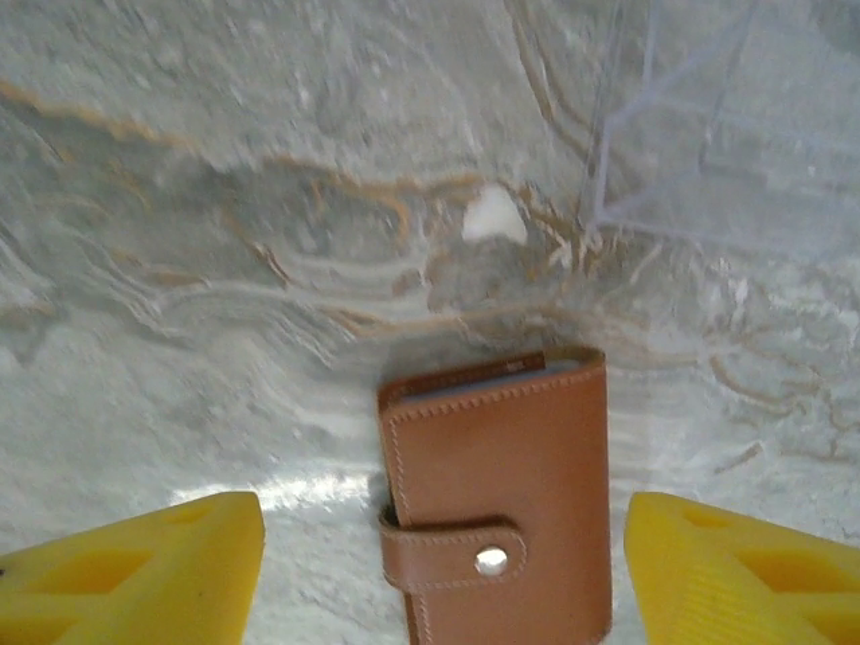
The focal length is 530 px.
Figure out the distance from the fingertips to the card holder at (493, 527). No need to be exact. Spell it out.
eight centimetres
